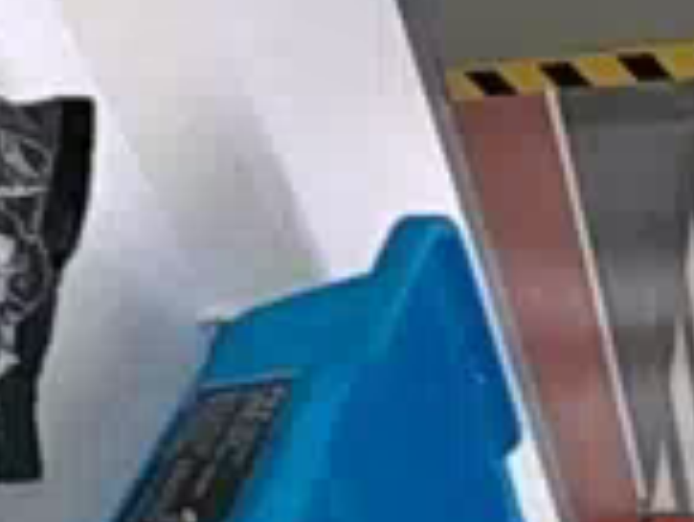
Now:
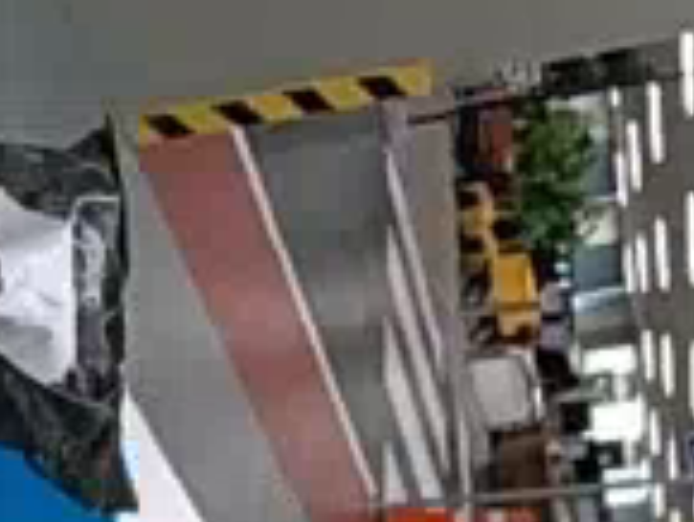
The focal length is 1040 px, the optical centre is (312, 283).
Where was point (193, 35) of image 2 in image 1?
out of view
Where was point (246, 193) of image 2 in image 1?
[554, 162]
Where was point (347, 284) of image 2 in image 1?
[643, 274]
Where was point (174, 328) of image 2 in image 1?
hidden
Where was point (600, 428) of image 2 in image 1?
out of view
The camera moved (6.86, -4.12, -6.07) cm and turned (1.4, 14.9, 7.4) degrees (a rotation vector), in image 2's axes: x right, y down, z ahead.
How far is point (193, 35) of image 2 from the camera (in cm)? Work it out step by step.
In image 1: out of view, so can't triangulate
Depth ≈ 246.5 cm
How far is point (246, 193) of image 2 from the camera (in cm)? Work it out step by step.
In image 1: (554, 162)
Lens distortion: small
Corrected for the turn = (554, 162) rotated by (-1.4, -14.9, -7.4) degrees = (264, 178)
Parallax in x = 264 − 246 = 18 px
Pixels from centre = 264 − 312 = -48 px
Depth = (focal length × move right − pixels from centre × move ahead) / parallax = (1040 × 6.86 − (-48) × (-6.07)) / 18 = (7134.4 − 291.36) / 18 = 6843.04 / 18 = 380.2 cm
